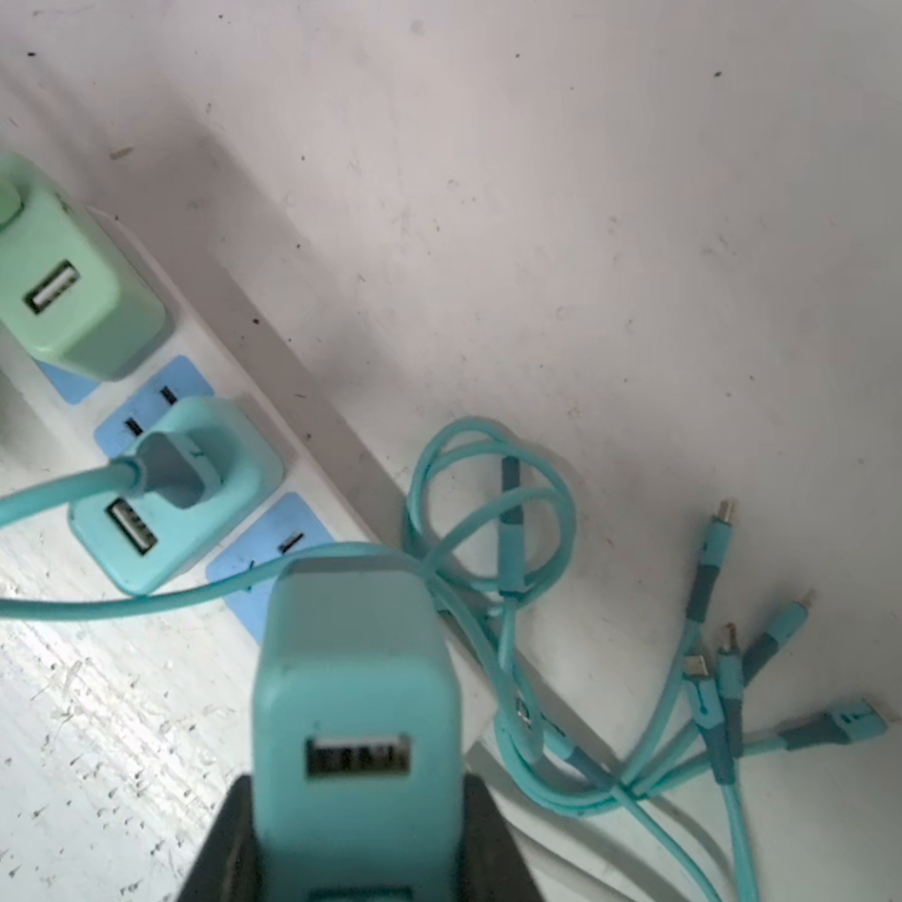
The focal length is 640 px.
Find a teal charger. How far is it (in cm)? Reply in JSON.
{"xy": [358, 713], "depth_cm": 7.6}
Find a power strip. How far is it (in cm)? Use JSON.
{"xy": [92, 415], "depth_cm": 17.1}
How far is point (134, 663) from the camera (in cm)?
20.7
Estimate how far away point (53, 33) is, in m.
0.211
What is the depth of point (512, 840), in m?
0.080
